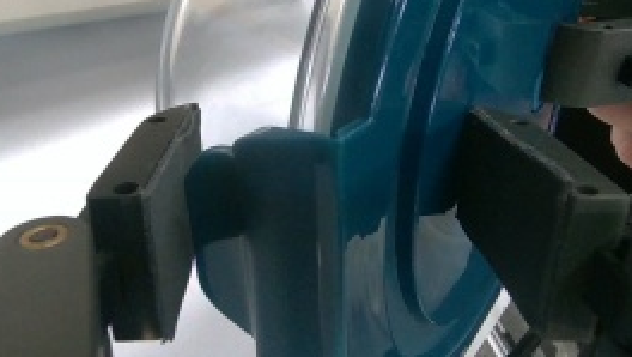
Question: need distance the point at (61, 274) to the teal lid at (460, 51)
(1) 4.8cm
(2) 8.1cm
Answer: 2

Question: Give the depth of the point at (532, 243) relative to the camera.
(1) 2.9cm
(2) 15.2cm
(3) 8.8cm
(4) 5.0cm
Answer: 3

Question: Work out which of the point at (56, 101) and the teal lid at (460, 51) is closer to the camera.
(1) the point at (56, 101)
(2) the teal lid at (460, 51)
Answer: 2

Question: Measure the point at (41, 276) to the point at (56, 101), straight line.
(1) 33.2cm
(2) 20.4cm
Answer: 2

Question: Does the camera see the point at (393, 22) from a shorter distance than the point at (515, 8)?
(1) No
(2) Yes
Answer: 2

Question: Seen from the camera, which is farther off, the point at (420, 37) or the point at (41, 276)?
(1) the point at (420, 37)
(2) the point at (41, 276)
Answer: 1

